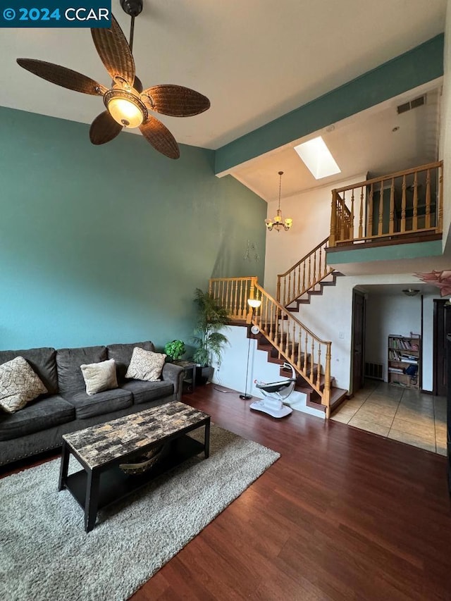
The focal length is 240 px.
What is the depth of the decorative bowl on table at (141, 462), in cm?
197.1
